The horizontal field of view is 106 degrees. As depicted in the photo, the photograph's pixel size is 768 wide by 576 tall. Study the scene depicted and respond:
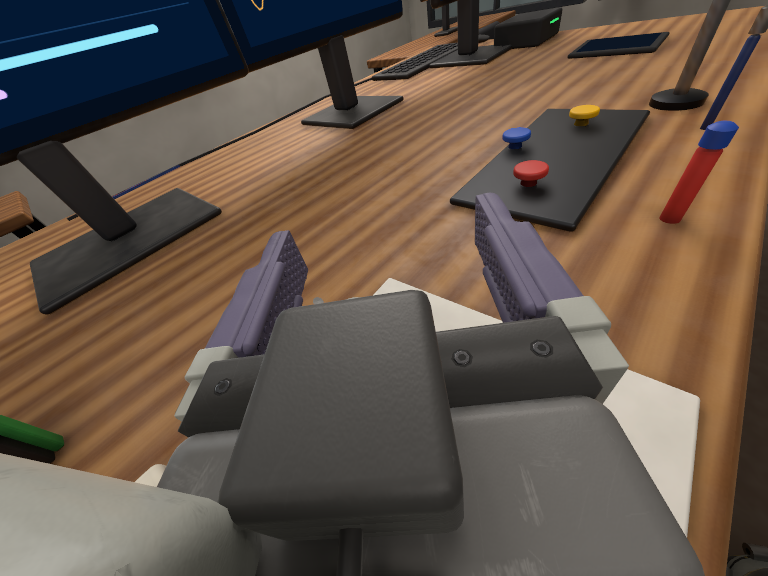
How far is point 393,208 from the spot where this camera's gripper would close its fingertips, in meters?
0.408

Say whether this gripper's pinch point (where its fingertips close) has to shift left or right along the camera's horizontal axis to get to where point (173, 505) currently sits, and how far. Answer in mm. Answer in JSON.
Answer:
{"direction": "left", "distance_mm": 21}

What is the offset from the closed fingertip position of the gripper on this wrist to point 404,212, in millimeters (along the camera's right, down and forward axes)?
(37, -109, 372)

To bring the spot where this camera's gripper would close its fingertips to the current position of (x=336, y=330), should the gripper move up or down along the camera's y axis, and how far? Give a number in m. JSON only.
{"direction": "down", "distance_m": 0.036}

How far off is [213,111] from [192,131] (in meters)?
0.257

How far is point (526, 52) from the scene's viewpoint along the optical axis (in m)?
1.179

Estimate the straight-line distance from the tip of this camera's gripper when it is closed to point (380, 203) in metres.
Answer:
0.434

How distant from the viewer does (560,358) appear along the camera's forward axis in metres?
0.063

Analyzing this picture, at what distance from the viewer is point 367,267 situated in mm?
441

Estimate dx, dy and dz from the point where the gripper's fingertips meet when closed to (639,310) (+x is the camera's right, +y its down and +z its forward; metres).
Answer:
(0.268, 0.052, 0.151)

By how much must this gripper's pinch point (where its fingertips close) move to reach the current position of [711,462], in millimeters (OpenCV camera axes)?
(239, 155, 57)

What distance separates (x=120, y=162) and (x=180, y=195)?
2182 millimetres

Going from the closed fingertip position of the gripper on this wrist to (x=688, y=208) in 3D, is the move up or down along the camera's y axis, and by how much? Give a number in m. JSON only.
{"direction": "up", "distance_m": 0.080}

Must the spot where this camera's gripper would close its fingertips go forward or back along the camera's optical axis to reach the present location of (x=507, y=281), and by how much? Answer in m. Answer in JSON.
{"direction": "back", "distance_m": 0.054}

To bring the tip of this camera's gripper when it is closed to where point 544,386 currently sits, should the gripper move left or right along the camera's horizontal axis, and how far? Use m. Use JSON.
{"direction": "right", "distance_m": 0.033}

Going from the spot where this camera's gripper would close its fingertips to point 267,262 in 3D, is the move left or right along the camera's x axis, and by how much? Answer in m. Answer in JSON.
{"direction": "left", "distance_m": 0.053}

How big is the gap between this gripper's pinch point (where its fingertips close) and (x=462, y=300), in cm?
23.2

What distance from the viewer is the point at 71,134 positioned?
545 mm

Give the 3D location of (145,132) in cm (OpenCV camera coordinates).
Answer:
(-184.7, -120.4, 225.8)
